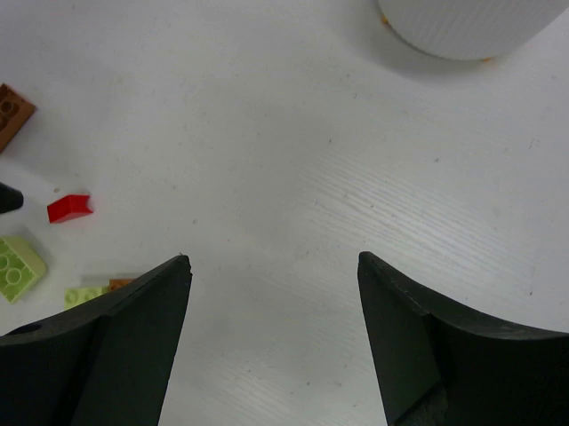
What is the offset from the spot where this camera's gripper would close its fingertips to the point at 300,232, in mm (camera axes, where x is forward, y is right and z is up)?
(135, 17, 5)

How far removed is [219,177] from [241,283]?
9.0cm

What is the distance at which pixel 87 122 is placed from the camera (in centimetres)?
31.0

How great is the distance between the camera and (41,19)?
0.324 metres

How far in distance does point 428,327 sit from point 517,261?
0.244 meters

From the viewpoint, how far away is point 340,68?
0.296 meters

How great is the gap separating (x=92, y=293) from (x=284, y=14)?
0.934ft

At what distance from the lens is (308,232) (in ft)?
0.932

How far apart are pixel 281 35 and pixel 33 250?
0.935 ft

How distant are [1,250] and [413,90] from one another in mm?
365

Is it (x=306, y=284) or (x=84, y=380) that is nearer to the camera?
(x=84, y=380)

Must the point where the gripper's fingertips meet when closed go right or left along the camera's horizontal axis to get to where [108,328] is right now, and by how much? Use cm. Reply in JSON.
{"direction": "left", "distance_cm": 3.6}

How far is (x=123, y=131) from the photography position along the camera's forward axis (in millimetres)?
306

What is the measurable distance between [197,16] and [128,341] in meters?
0.309

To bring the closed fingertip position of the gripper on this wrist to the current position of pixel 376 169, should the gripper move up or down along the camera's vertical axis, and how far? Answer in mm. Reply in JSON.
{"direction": "up", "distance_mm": 56}

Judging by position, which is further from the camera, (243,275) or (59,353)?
(243,275)

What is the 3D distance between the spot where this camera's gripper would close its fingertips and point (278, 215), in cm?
14.0

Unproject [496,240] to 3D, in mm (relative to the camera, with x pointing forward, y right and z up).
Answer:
(272, 164, -20)

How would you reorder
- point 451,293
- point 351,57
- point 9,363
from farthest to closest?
point 351,57, point 451,293, point 9,363

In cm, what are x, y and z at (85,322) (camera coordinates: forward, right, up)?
(7.8, -4.5, -2.4)

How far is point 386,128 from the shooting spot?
288 millimetres

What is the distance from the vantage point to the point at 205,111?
0.302 m

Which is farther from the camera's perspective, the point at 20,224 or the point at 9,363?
the point at 20,224

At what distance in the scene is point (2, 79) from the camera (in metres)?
0.321

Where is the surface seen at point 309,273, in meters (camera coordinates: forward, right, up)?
(0.280, 0.019, -0.046)

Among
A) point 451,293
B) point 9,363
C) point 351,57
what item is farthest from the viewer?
point 351,57

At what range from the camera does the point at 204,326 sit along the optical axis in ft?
0.928
